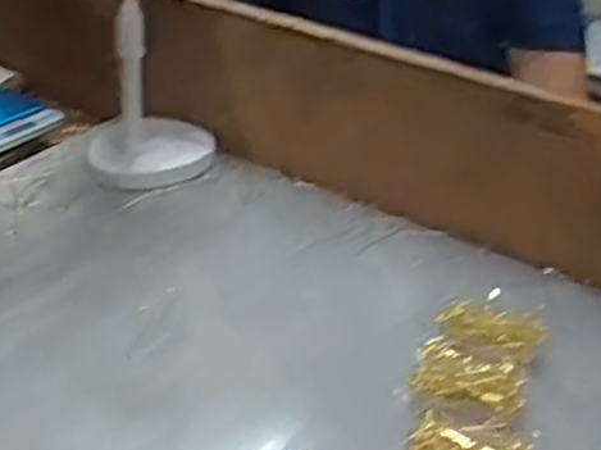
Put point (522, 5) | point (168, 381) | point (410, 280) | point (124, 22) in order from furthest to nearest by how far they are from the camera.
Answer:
point (522, 5)
point (124, 22)
point (410, 280)
point (168, 381)

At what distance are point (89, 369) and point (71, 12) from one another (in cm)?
48.6

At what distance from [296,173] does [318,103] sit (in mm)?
82

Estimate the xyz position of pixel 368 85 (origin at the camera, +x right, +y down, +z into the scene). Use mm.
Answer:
(58, -121, 780)

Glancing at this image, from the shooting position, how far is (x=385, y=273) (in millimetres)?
719

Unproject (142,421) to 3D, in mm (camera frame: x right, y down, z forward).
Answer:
(-103, 129, 560)

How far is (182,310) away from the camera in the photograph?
666 millimetres

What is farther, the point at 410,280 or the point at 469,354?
the point at 410,280

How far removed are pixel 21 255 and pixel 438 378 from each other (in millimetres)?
348

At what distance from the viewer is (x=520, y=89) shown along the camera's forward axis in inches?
27.45

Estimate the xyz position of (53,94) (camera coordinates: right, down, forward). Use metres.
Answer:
(-0.290, -0.152, 1.020)

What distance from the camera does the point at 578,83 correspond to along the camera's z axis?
1.298 metres

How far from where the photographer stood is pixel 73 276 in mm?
686

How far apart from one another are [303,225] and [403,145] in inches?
4.47

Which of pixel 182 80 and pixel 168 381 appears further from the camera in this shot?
pixel 182 80

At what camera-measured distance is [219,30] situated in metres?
0.836

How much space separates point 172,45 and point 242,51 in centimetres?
8.0

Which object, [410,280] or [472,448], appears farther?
[410,280]

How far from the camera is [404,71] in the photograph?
29.54 inches

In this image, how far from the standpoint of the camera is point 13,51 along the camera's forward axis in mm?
1020

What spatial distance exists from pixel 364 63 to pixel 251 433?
0.356 metres

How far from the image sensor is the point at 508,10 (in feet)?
4.334

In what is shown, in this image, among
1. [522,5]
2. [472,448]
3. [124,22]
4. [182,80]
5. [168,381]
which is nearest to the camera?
[472,448]
